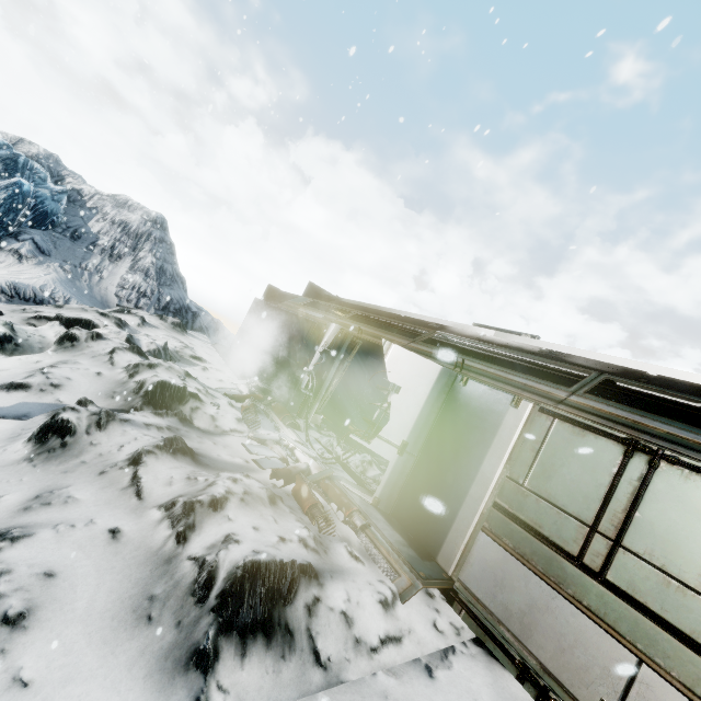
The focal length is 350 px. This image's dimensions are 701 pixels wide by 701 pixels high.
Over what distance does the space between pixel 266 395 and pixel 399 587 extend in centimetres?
669

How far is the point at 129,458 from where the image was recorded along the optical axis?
4.49m

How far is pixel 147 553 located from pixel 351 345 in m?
6.64

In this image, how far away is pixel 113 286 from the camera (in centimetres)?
1573

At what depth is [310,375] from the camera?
8.85 m

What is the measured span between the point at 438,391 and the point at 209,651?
178 inches

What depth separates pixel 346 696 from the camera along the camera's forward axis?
306 centimetres

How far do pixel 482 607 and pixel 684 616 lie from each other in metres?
1.97

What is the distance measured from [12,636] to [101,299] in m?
15.3

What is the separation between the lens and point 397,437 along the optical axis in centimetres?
613

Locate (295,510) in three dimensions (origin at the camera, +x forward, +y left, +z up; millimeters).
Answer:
(4852, 766, -2221)

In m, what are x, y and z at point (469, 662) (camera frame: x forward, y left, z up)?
(3.80, -1.29, -3.38)

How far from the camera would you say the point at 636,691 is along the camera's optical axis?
3117 millimetres

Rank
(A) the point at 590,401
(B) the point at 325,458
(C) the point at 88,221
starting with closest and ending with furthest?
(A) the point at 590,401 < (B) the point at 325,458 < (C) the point at 88,221

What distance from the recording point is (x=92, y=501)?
12.6ft

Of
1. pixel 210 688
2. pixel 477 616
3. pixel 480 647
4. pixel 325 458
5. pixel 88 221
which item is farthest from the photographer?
pixel 88 221

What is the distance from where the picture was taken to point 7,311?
9.70 meters

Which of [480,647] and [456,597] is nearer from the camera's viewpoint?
[480,647]

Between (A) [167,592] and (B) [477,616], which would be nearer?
(A) [167,592]

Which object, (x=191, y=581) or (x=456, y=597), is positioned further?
(x=456, y=597)

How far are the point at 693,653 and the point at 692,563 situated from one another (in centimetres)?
69

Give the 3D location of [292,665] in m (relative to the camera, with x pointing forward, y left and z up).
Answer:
(3.13, 0.51, -2.81)

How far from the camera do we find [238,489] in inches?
167
